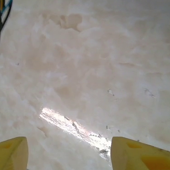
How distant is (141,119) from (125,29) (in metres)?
0.129

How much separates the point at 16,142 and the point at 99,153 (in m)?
0.224

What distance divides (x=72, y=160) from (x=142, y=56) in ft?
0.647

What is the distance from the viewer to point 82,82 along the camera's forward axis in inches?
11.31

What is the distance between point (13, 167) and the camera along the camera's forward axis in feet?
0.236

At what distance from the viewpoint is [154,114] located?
256 millimetres

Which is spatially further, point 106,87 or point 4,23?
point 4,23

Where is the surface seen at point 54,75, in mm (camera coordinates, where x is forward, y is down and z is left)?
(303, -16, 51)

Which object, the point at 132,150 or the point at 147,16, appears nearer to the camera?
the point at 132,150

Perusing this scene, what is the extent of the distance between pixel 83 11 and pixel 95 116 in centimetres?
16.6

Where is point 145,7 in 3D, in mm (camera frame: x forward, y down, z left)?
(251, -107, -82)

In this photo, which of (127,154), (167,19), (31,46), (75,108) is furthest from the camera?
(31,46)

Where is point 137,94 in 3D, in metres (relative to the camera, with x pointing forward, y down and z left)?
(0.262, 0.013, -0.073)

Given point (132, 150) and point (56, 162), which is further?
point (56, 162)

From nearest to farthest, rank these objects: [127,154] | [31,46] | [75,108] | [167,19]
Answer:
[127,154] < [167,19] < [75,108] < [31,46]

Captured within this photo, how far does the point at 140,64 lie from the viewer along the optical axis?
10.14 inches

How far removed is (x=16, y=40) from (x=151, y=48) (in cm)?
23.3

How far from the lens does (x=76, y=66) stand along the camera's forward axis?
28.9 cm

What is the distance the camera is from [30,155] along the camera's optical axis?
327 mm

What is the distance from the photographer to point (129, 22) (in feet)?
0.850

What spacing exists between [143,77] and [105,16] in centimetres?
10.6

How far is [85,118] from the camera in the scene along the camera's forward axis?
0.947 ft

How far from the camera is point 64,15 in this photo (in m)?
0.290
